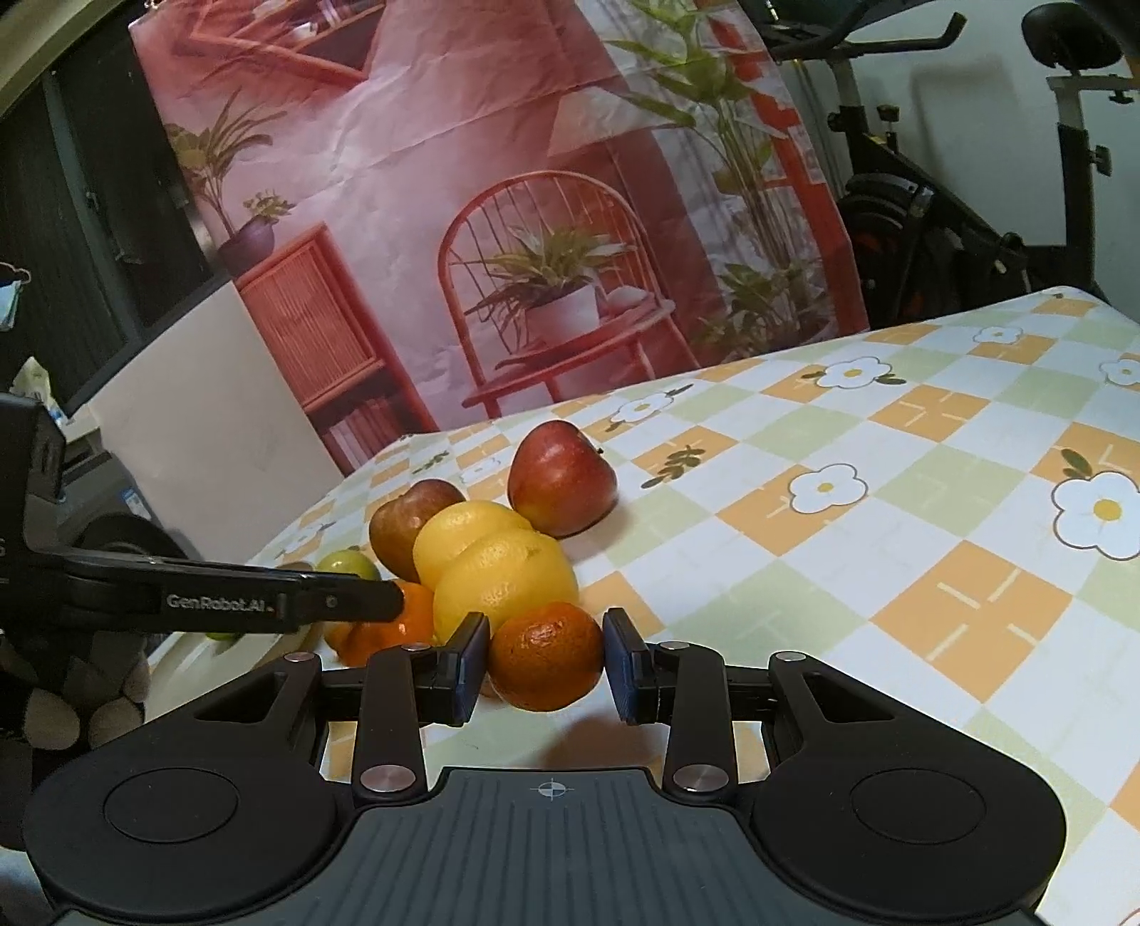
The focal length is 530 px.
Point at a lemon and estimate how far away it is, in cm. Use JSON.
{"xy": [449, 532], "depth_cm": 26.2}
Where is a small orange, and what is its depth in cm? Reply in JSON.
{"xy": [543, 660], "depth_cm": 12.9}
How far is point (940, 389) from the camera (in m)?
0.25
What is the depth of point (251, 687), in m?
0.08
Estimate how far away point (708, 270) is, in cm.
99.0
